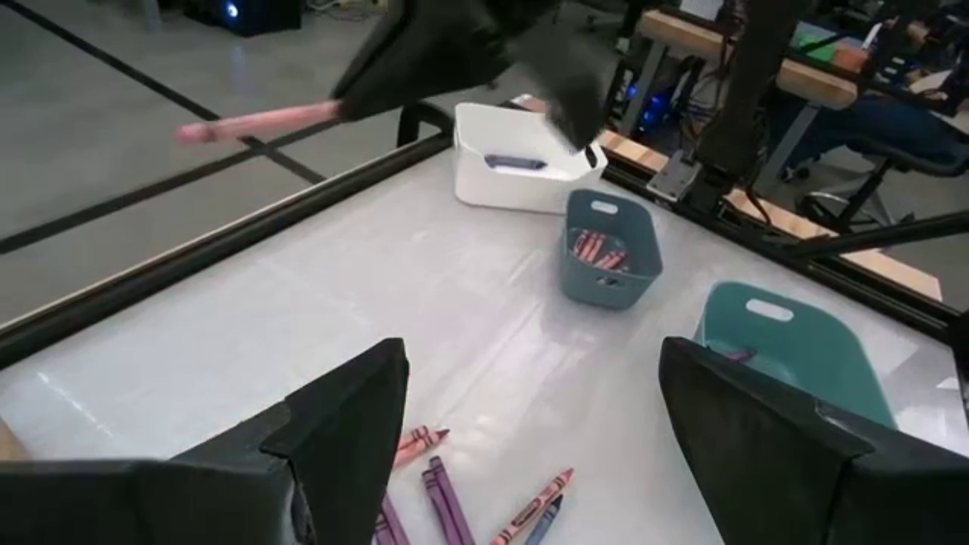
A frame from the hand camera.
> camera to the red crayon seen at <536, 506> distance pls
366 mm.
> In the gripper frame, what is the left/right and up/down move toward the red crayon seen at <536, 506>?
25 mm right, 232 mm down.
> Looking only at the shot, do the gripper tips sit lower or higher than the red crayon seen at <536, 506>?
Higher.
